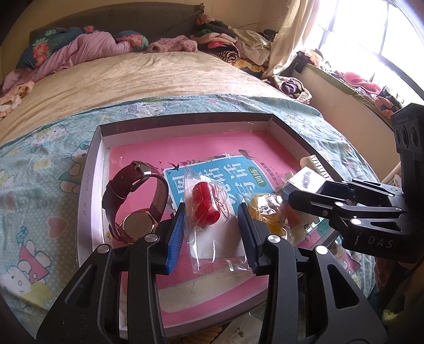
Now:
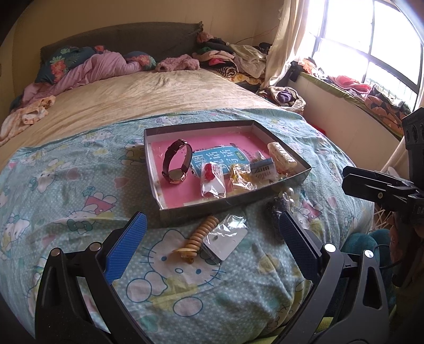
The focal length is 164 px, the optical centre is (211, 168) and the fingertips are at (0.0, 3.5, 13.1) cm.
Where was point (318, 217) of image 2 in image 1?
[356, 272]
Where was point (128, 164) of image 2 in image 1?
[68, 192]
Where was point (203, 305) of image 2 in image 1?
out of view
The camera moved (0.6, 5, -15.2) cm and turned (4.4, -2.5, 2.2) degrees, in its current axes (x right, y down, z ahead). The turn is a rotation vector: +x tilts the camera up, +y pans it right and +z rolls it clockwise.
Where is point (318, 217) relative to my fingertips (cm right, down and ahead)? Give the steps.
Same point in image 1: (356, 272)
Lens distortion: too large to triangulate
Depth: about 25.1 cm
Right of the camera: about 20.2 cm
Down from the camera: about 9.1 cm
Offset = (right, down, depth) - fingertips = (20.2, 9.1, 25.1) - (0.0, 3.5, 13.1) = (20.2, 5.6, 12.0) cm
Is that point where the fingertips would close? no
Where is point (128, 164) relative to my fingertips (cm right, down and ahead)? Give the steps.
Same point in image 1: (68, 192)
Lens distortion: too large to triangulate
Depth: about 28.7 cm
Right of the camera: about -16.1 cm
Down from the camera: about -0.8 cm
Offset = (right, down, depth) - fingertips = (-16.1, -0.8, 28.7) - (0.0, 3.5, 13.1) = (-16.1, -4.3, 15.6) cm
Is that point where the fingertips would close? no
